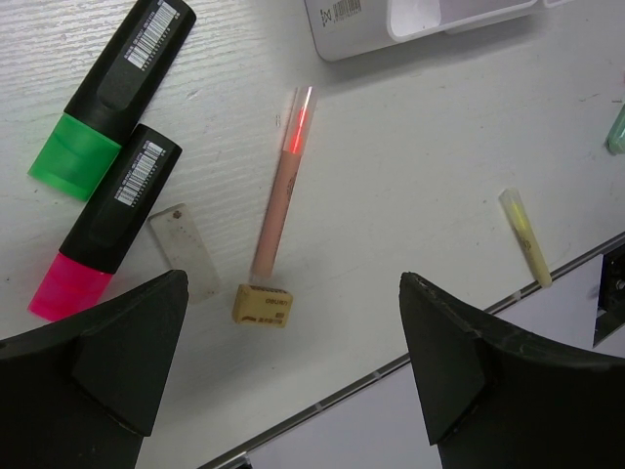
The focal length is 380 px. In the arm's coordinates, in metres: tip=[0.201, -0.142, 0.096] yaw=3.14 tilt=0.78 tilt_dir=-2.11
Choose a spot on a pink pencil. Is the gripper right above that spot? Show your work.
Pink pencil: pixel (305, 103)
Spot straight below the gripper: (230, 235)
Gap right in the picture: about 0.044 m
Gap up in the picture: about 0.075 m
Picture right, in the arm's axes = (cos(yaw), sin(yaw)) = (cos(3.14), sin(3.14)) = (-1.000, 0.002)
Picture up, in the arm's axes = (-sin(yaw), cos(yaw)) = (-0.002, -1.000)
Move = gap right * picture right + gap up * picture up = 0.044 * (-1.000, 0.002) + 0.075 * (-0.002, -1.000) = (-0.044, -0.075) m
Goal = tip + move = (0.201, -0.142) + (-0.044, -0.075) = (0.157, -0.217) m
Distance to move = sqrt((-0.044)^2 + (-0.075)^2) = 0.087 m
Lined up (within 0.02 m)? 0.087 >= 0.02, so no
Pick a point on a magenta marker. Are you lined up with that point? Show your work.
Magenta marker: pixel (99, 241)
Spot straight below the gripper: (230, 235)
Gap right in the picture: about -0.068 m
Gap up in the picture: about 0.008 m
Picture right, in the arm's axes = (cos(yaw), sin(yaw)) = (cos(3.14), sin(3.14)) = (-1.000, 0.002)
Picture up, in the arm's axes = (-sin(yaw), cos(yaw)) = (-0.002, -1.000)
Move = gap right * picture right + gap up * picture up = -0.068 * (-1.000, 0.002) + 0.008 * (-0.002, -1.000) = (0.068, -0.008) m
Goal = tip + move = (0.201, -0.142) + (0.068, -0.008) = (0.269, -0.150) m
Distance to move = sqrt(0.068^2 + (-0.008)^2) = 0.068 m
Lined up (within 0.02 m)? 0.068 >= 0.02, so no
